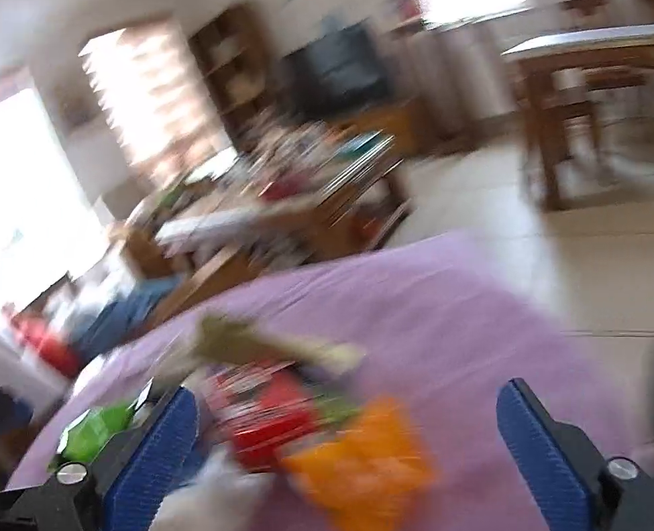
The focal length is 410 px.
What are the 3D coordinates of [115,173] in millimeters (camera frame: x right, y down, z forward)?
(-2181, -959, 3811)

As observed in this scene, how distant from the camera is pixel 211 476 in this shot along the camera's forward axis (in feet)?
0.70

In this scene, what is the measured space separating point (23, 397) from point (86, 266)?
320.0cm

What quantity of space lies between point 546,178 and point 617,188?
45.0 centimetres

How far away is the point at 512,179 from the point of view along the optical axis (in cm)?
238.5

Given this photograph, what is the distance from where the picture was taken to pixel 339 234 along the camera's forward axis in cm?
200.9

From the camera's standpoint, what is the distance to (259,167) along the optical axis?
266.8 centimetres

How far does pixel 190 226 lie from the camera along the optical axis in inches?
103.65

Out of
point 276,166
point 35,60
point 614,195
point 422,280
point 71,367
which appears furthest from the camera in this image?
point 35,60

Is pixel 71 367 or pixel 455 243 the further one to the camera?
pixel 71 367

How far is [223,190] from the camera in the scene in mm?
2915

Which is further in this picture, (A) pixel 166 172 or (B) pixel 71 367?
(A) pixel 166 172

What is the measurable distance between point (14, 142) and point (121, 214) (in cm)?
139.7

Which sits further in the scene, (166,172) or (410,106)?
(166,172)

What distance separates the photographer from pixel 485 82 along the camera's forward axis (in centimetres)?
314.3

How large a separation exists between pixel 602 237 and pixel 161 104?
4.43m

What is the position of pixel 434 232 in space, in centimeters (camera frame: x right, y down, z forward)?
(58.3, -18.2, 219.4)

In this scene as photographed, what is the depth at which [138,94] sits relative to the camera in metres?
3.98

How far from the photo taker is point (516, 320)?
0.29 metres

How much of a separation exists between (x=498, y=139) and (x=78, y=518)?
3.59m

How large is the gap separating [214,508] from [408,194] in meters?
2.51

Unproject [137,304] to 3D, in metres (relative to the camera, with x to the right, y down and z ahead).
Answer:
(-0.561, 0.111, 1.131)

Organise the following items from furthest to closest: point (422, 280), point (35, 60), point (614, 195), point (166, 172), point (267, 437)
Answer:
point (166, 172) → point (35, 60) → point (614, 195) → point (422, 280) → point (267, 437)
